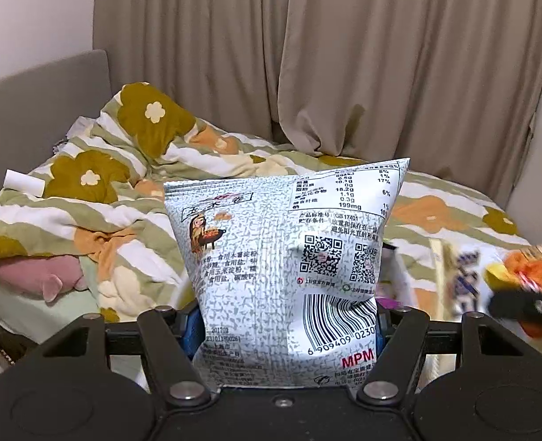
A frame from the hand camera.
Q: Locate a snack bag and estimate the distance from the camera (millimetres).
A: column 286, row 257, 108mm
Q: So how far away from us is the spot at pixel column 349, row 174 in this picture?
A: 118mm.
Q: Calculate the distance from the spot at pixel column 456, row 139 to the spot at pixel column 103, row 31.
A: 1760mm.
